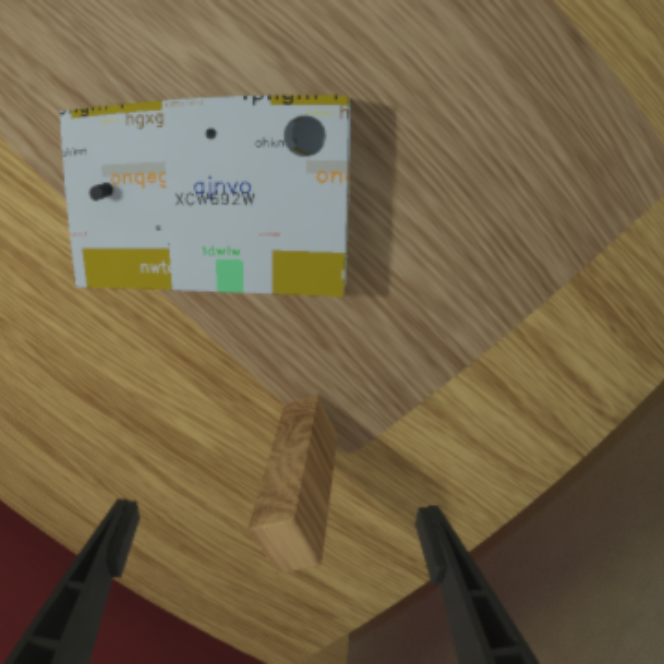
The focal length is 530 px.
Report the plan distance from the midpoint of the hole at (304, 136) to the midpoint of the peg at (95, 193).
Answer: 14.0 cm
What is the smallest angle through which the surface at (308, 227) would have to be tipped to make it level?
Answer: 0°
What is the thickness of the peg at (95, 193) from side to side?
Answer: 1.0 cm
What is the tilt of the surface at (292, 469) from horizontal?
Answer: 90°
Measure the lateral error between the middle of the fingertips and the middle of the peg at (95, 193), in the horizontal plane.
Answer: 16.3 cm
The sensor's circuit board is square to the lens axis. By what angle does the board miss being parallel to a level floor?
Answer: 23°
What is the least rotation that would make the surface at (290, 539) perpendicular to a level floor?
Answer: 89°
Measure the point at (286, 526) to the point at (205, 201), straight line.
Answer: 21.0 cm
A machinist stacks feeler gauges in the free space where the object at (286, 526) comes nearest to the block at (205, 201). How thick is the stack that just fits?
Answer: 10.2 cm
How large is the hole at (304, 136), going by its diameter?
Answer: 2.6 cm
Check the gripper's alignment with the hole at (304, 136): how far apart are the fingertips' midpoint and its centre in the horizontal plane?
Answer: 7.4 cm
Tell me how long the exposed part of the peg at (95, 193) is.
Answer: 1.7 cm
